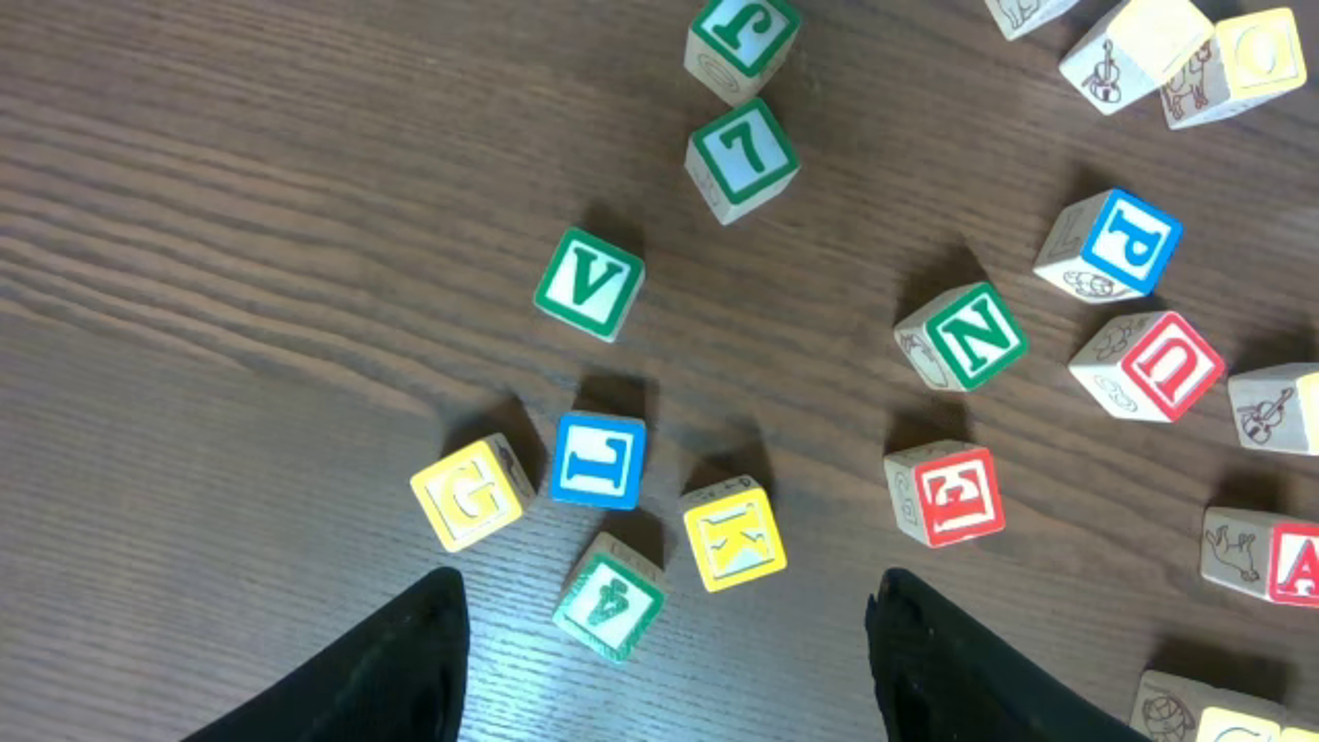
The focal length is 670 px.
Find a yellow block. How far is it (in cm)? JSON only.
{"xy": [730, 524], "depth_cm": 23.3}
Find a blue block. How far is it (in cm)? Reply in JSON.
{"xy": [598, 466], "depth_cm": 23.2}
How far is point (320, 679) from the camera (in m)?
0.063
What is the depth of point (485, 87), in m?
0.263
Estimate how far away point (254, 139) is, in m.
0.259
